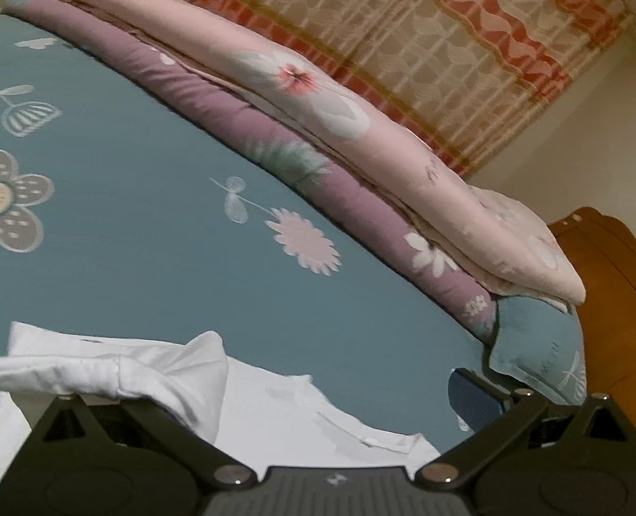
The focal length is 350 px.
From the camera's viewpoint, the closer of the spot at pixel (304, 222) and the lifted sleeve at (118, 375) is the lifted sleeve at (118, 375).
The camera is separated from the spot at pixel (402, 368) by 51 cm.
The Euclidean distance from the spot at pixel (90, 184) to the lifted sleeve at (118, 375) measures 38 cm.
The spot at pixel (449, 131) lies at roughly 204 cm from the camera.
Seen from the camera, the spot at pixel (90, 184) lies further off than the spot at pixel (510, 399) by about 27 cm.
